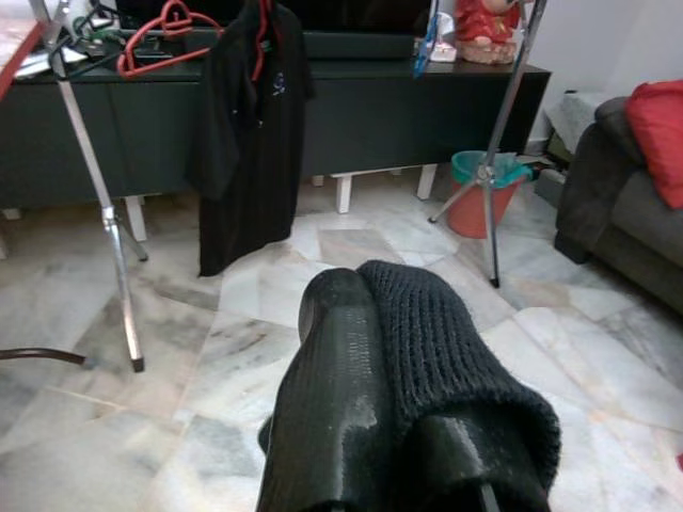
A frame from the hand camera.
(1) How far away from the viewer does the spot at pixel 545,370 sit?
Solution: 41.9 inches
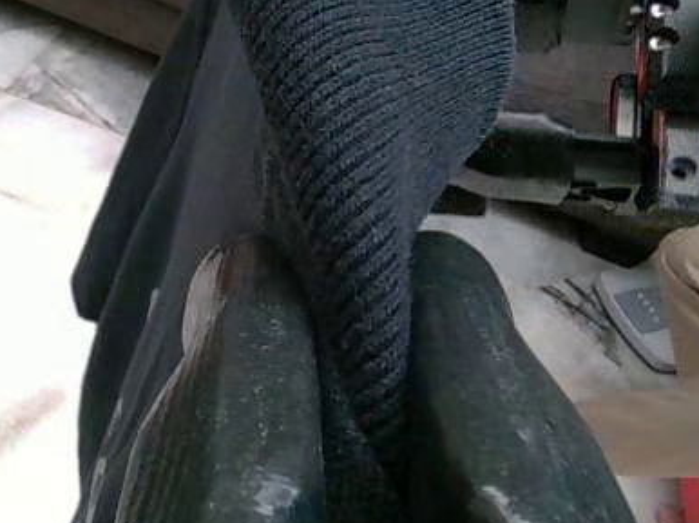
(2) How far away from the viewer does the spot at pixel 344,507 sit?
Solution: 2.6 inches
